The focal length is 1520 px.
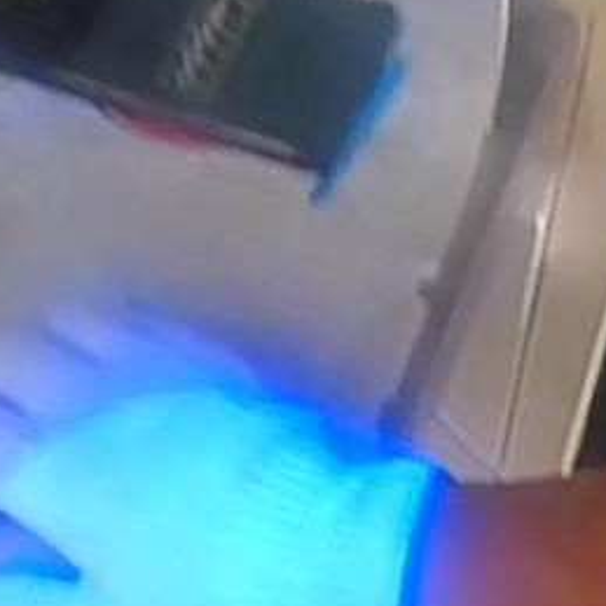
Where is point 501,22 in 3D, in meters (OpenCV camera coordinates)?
(0.079, -0.111, 0.598)

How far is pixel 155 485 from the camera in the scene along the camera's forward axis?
44.7cm

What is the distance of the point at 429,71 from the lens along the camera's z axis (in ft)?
1.96

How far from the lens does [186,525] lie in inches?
17.49

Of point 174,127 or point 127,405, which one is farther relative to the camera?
point 174,127

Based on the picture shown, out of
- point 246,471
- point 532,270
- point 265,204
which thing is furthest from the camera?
point 532,270

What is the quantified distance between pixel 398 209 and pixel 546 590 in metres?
0.19

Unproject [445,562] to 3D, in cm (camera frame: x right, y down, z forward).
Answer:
(4.1, 7.4, 43.9)

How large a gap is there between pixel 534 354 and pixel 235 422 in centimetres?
36.0

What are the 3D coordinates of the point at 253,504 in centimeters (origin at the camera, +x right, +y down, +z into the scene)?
(-1.4, 5.8, 44.5)

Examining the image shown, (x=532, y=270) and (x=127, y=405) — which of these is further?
(x=532, y=270)

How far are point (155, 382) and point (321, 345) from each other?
0.360 ft

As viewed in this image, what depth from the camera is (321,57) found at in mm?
593

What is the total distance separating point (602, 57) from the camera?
0.66m

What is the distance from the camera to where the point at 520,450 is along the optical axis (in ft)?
2.69

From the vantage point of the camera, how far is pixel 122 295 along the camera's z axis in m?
0.55

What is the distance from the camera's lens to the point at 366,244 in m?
0.57

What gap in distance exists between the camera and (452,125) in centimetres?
60.1

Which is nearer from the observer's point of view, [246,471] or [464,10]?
[246,471]

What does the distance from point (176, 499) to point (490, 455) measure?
0.40 metres

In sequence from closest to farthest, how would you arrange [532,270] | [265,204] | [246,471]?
[246,471], [265,204], [532,270]

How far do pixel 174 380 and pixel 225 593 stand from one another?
0.213 ft

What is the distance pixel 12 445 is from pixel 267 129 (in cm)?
17.9
